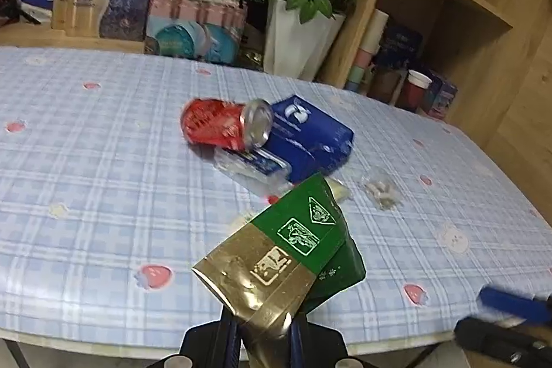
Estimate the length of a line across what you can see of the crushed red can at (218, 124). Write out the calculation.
Real span: about 10.6 cm
Endpoints: (180, 124), (272, 125)
Span in the image = sqrt((272 - 180)^2 + (125 - 124)^2) = 92 px
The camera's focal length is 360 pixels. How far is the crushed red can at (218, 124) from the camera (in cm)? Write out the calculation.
Distance = focal length * real span / span in the image = 360 * 10.6 / 92 = 41.5 cm
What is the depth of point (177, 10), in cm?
63.5
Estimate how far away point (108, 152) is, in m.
0.39
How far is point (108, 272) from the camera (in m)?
0.27
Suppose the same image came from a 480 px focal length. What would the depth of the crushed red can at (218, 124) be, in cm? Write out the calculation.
Distance = focal length * real span / span in the image = 480 * 10.6 / 92 = 55.3 cm
